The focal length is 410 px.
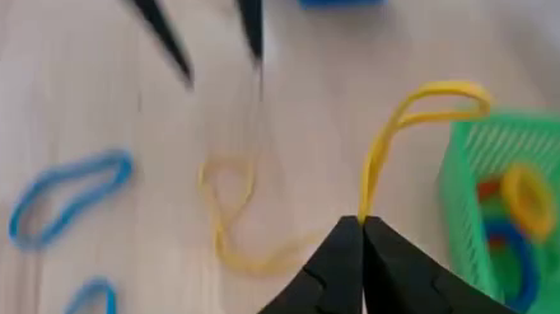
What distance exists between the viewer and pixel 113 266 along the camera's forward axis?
0.792 feet

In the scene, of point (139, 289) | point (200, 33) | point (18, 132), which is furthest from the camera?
point (200, 33)

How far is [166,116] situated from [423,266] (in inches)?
10.07

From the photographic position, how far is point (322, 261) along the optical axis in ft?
0.253

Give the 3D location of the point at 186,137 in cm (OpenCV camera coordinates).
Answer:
(-6.3, -1.3, 29.2)

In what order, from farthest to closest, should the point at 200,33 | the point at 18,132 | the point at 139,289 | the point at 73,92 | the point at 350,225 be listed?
the point at 200,33, the point at 73,92, the point at 18,132, the point at 139,289, the point at 350,225

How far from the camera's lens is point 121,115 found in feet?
0.982

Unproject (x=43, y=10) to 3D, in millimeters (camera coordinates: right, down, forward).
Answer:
(-186, -116, 352)

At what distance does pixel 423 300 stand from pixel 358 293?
0.010 metres

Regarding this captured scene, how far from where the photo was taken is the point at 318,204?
269mm

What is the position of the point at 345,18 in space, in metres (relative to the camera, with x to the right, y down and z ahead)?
(0.060, -0.126, 0.373)

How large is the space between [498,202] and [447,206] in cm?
3.7

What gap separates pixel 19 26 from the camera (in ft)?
1.120

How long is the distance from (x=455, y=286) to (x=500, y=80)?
335 millimetres

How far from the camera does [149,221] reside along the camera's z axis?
257 mm

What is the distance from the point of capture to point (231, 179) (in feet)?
0.905

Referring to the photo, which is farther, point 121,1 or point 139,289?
point 121,1

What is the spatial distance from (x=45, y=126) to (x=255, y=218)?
0.154m

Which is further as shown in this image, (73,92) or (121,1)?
(121,1)

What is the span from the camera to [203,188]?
271mm

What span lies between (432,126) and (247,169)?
0.146 metres

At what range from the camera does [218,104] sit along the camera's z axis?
0.310m

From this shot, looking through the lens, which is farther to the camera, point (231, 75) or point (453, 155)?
point (231, 75)
